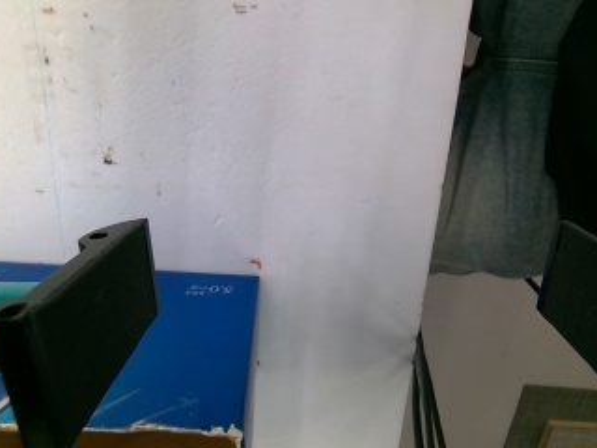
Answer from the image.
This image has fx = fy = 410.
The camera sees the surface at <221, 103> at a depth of 0.296 m.
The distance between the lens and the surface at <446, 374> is 1.124 m.
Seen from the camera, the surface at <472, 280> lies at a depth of 1.032 m.
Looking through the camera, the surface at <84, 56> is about 0.283 m away.
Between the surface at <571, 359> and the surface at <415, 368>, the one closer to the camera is the surface at <415, 368>.
